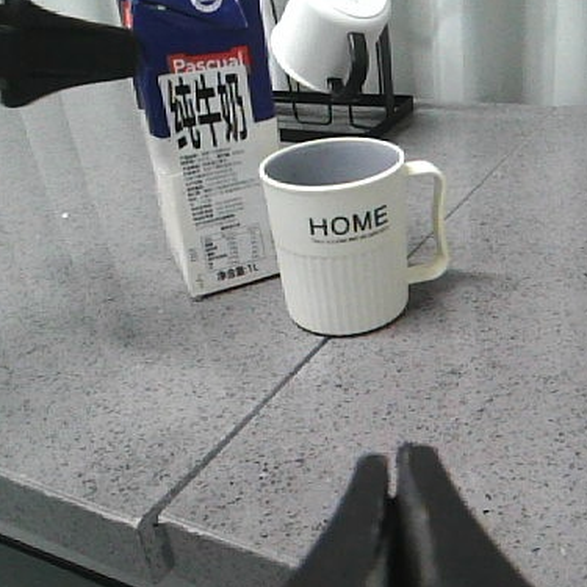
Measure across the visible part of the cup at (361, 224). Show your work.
True span ≈ 11.3 cm
Opposite edges: (344, 138), (382, 325)
Span in the image = √((382 − 344)² + (325 − 138)²) = 191 px
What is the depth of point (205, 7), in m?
0.425
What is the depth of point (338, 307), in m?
0.443
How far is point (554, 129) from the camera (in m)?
0.756
